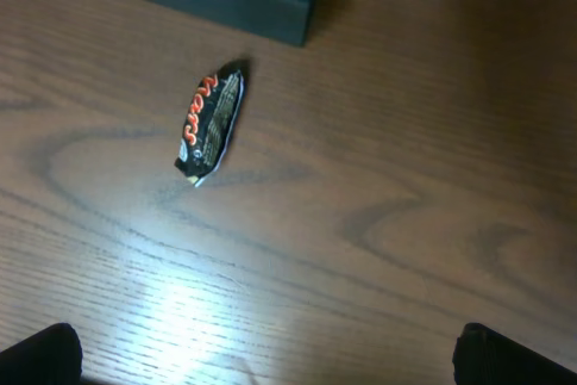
Operator: To pick up the dark chocolate bar @ (217, 100), how wide is it across? Reply in plain English.
Robot: Just about 3.3 centimeters.
Operator: What is the longest measurement of the dark chocolate bar @ (217, 100)? Reply in plain English.
Robot: Estimated 8.5 centimeters.
Operator: Estimate how far from the lens the dark chocolate bar @ (217, 100) is. Reply in plain English.
Robot: The depth is 24.6 centimeters.
